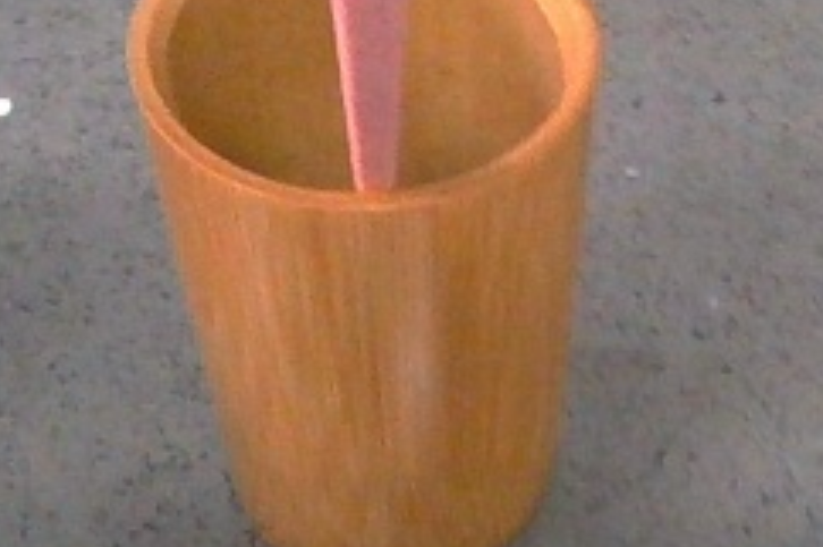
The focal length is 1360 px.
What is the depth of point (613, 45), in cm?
42.1
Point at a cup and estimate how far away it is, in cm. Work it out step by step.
Location: (385, 331)
Edges: (184, 282), (581, 187)
Apparent span = √((581 − 184)² + (282 − 187)²) = 408 px
Physical span ≈ 7.2 cm
Depth = focal length × physical span / apparent span = 1360 × 7.2 / 408 = 24.0 cm
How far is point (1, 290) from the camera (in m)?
0.35
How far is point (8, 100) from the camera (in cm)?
39.2
